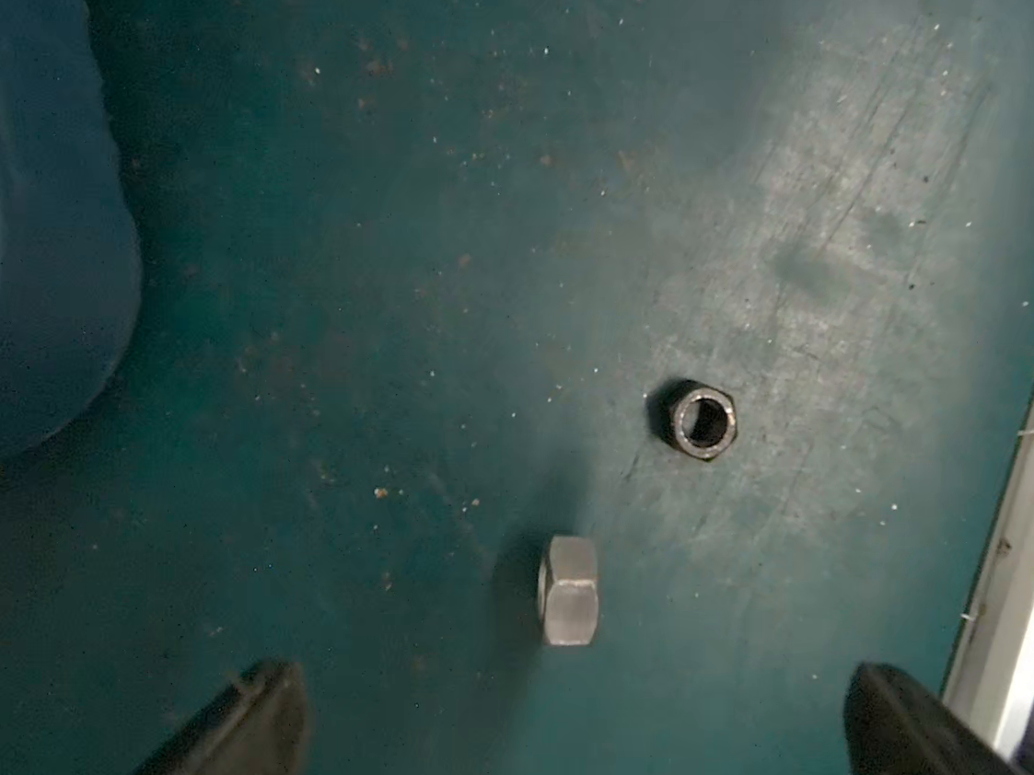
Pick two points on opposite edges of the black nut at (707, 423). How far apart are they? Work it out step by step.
Actual size: about 2.0 cm
Edge pixels: (663, 405), (736, 436)
Size in pixels = sqrt((736 - 663)^2 + (436 - 405)^2) = 79 px
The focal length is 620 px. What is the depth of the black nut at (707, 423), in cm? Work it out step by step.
Depth = focal length * actual size / size in pixels = 620 * 2.0 / 79 = 15.7 cm
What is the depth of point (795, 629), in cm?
17.4
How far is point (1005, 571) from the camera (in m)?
0.183
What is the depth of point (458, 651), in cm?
16.1
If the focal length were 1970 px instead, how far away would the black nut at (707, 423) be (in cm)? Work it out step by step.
Depth = focal length * actual size / size in pixels = 1970 * 2.0 / 79 = 49.9 cm
